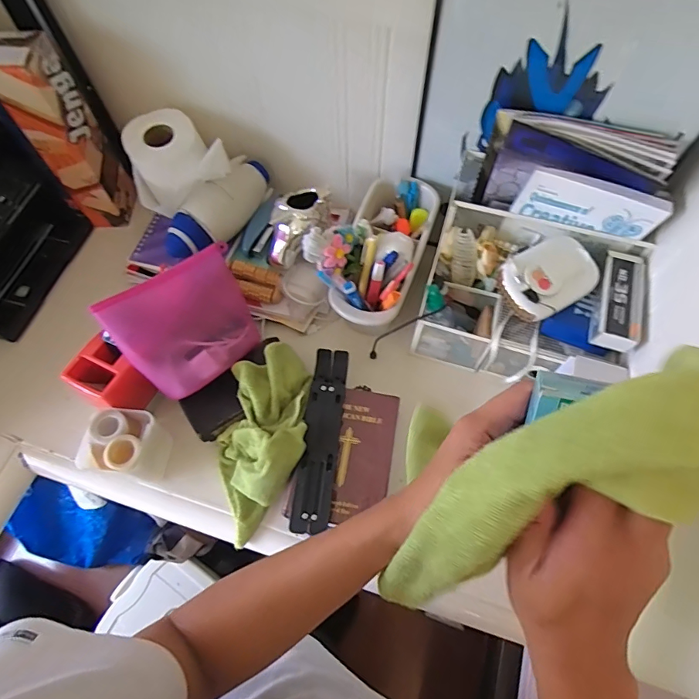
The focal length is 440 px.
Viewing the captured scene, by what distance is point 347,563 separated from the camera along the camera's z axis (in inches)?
11.55

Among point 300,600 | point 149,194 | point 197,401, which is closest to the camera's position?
point 300,600

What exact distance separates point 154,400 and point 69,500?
0.611 metres

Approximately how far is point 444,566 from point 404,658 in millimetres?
1096

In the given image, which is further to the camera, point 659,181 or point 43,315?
point 43,315

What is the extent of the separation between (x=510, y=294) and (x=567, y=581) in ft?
1.179

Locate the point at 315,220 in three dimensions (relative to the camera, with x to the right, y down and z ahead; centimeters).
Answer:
(-4.8, -17.9, 61.6)

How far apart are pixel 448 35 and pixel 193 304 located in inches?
16.42

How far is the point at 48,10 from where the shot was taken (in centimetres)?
59.1

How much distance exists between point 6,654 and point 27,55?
2.106 feet

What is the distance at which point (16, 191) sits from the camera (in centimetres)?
66.6

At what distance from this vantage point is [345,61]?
54.5cm

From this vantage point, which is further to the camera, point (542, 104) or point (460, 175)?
point (460, 175)

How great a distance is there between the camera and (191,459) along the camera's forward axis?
0.619m

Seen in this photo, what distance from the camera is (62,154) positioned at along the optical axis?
0.663 m

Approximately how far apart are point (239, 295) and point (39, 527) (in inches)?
32.92

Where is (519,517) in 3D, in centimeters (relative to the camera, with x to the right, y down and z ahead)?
(8.0, 7.9, 20.7)

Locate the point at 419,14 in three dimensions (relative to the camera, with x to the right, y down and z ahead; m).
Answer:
(0.071, -0.341, 0.455)

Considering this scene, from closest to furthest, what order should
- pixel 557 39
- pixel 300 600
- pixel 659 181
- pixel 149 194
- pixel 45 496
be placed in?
pixel 300 600
pixel 557 39
pixel 659 181
pixel 149 194
pixel 45 496

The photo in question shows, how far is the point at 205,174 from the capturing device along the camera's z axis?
64.8cm

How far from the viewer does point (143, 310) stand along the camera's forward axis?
52.7cm

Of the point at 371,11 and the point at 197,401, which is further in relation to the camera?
the point at 197,401

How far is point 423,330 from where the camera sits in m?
0.604
